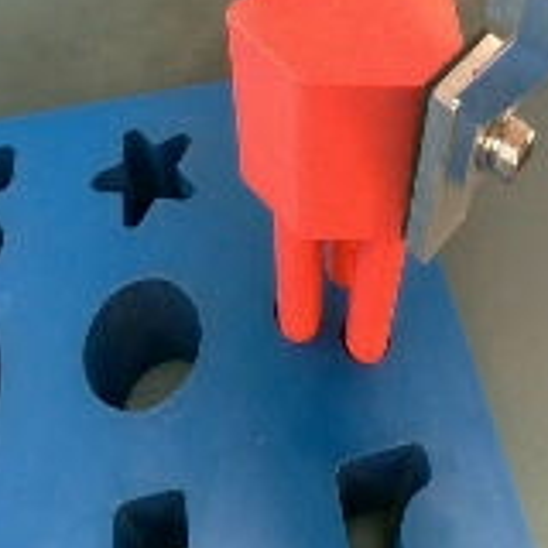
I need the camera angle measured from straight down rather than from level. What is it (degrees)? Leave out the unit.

36

